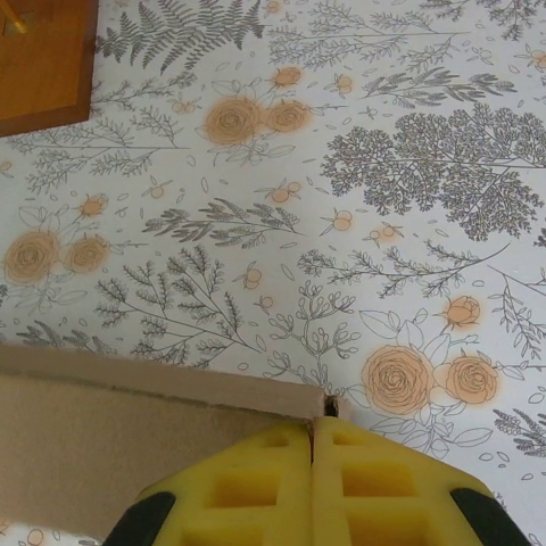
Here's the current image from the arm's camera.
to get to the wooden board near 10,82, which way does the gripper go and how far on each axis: The end effector reaches the wooden board near 10,82 with its fingertips after moving 9.3 inches to the left, 2.4 inches up and 12.4 inches forward.
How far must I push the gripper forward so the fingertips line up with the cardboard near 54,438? The approach depth from the fingertips to the cardboard near 54,438 is about 0.8 inches.
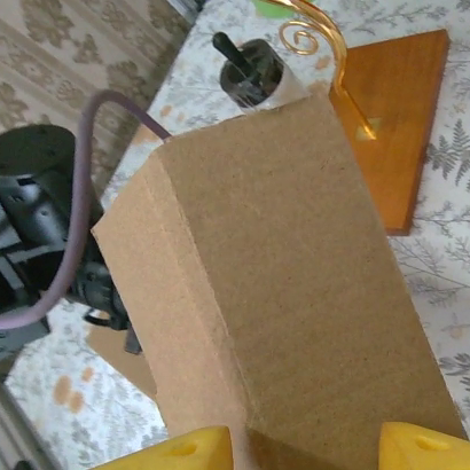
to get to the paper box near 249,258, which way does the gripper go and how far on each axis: The end effector reaches the paper box near 249,258 with its fingertips after moving 0.4 inches to the left, 1.4 inches up and 0.6 inches forward.
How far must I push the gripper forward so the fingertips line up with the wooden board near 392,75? The approach depth from the fingertips to the wooden board is about 16.7 inches.
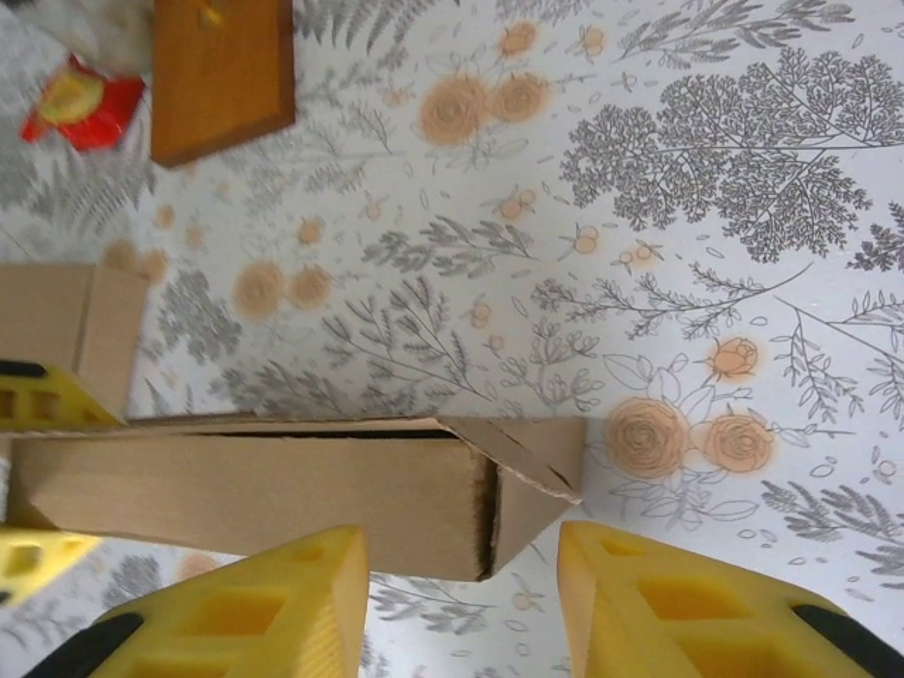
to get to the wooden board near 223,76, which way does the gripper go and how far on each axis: The end effector reaches the wooden board with its fingertips after moving 6.5 inches to the left, 3.0 inches up and 14.4 inches forward.
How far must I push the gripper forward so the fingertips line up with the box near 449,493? The approach depth from the fingertips to the box near 449,493 is about 1.7 inches.
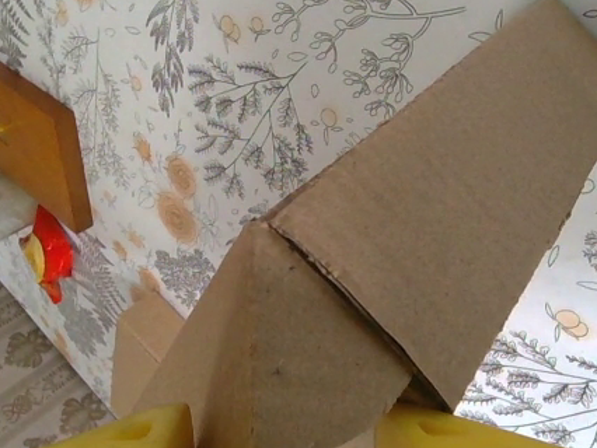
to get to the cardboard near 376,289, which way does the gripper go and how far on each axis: The end effector reaches the cardboard near 376,289 with its fingertips after moving 0.5 inches to the right, 1.1 inches up and 0.1 inches forward.
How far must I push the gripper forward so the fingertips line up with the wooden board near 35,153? The approach depth from the fingertips to the wooden board is about 14.5 inches.
